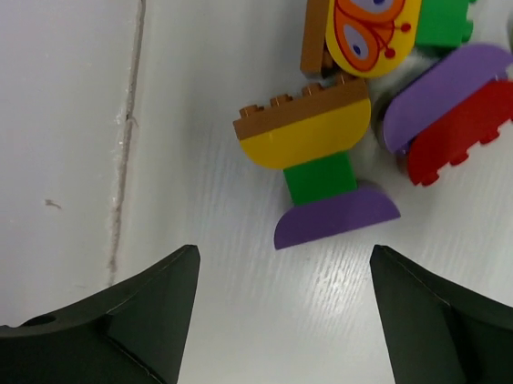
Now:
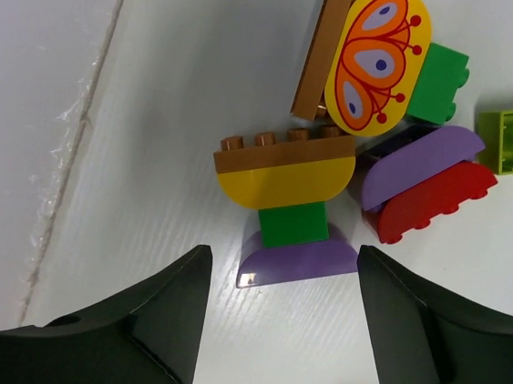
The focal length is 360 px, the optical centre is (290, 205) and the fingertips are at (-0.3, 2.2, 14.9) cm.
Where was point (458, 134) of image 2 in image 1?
[480, 52]
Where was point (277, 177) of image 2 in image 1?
[294, 134]
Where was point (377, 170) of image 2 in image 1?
[395, 108]
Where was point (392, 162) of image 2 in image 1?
[409, 97]
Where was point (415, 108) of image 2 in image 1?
[425, 35]
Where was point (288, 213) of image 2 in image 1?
[312, 168]
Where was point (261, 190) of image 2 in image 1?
[281, 150]
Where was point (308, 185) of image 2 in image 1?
[326, 136]
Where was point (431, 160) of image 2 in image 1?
[453, 87]
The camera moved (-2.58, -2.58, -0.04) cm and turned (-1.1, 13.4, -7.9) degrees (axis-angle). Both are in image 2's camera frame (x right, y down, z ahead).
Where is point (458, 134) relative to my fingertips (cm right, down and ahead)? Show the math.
Match in image 1: (480, 52)
Lens distortion: small
Corrected for the turn = (480, 52) rotated by (1.1, -13.4, 7.9) degrees = (401, 78)
Parallax in x = 401 - 458 = -57 px
Pixels from centre = 401 - 290 = 111 px
Depth = (focal length * move right - pixels from centre * move ahead) / parallax = (360 * (-2.58) - 111 * (-0.04)) / (-57) = (-928.8 - (-4.44)) / (-57) = -924.36 / (-57) = 16.2 cm
Right of the camera = (x - centre x) * depth / focal length = (458 - 290) * 16.2 / 360 = 7.6 cm
Down from the camera = (y - centre y) * depth / focal length = (134 - 205) * 16.2 / 360 = -3.2 cm
Offset = (right, down, depth) - fingertips = (7.6, -3.2, 16.2) - (-0.3, 2.2, 14.9) = (7.9, -5.4, 1.3) cm
Would the fingertips close on that exact spot? no
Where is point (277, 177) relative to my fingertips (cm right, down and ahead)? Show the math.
Match in image 1: (294, 134)
Lens distortion: small
Corrected for the turn = (294, 134) rotated by (1.1, -13.4, 7.9) degrees = (219, 120)
Parallax in x = 219 - 277 = -58 px
Pixels from centre = 219 - 290 = -71 px
Depth = (focal length * move right - pixels from centre * move ahead) / parallax = (360 * (-2.58) - (-71) * (-0.04)) / (-58) = (-928.8 - 2.84) / (-58) = -931.64 / (-58) = 16.1 cm
Right of the camera = (x - centre x) * depth / focal length = (277 - 290) * 16.1 / 360 = -0.6 cm
Down from the camera = (y - centre y) * depth / focal length = (177 - 205) * 16.1 / 360 = -1.3 cm
Offset = (right, down, depth) - fingertips = (-0.6, -1.3, 16.1) - (-0.3, 2.2, 14.9) = (-0.3, -3.5, 1.2) cm
Would the fingertips close on that exact spot? no
